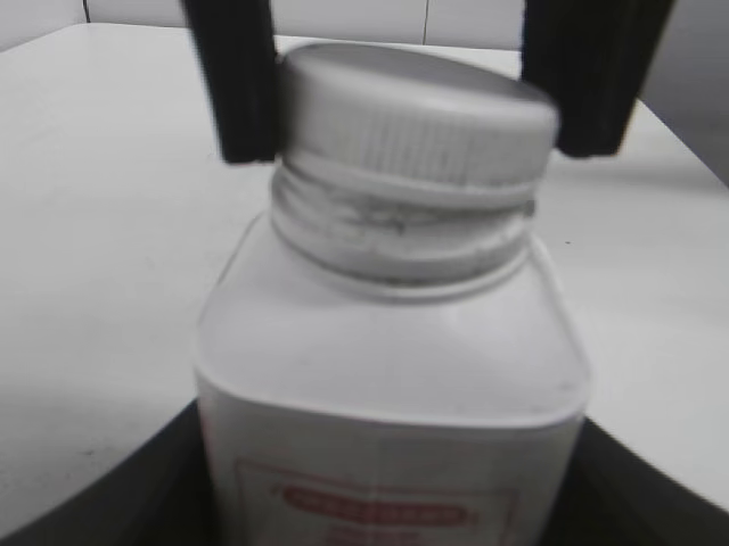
- Where along the depth axis is the surface at (654,142), counting from the camera?
- 42 cm
- Tell me: the surface at (650,179) or the surface at (22,245), which is nearer the camera?
- the surface at (22,245)
- How far from the camera would you say the surface at (654,314) is?
- 25 cm
- How far back from the lens is the surface at (484,42)?
- 66 cm
